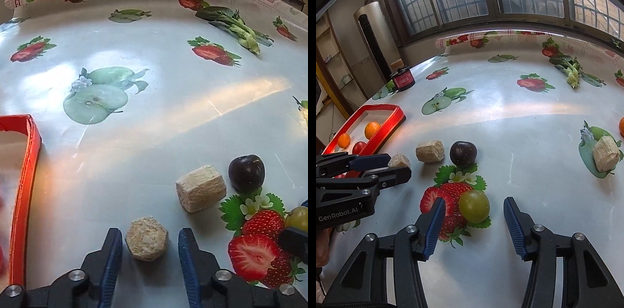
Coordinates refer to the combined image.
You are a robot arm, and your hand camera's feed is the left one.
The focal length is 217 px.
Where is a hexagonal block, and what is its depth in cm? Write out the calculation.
Location: (147, 243)
Edge pixels: (146, 216), (146, 261)
Apparent span = 261 - 216 = 45 px
Physical span: about 2.5 cm
Distance = focal length * physical span / apparent span = 217 * 2.5 / 45 = 12.1 cm
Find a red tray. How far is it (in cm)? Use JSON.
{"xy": [25, 173], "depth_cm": 11.5}
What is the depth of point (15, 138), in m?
0.150
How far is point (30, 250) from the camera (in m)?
0.119
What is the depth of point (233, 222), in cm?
13.8
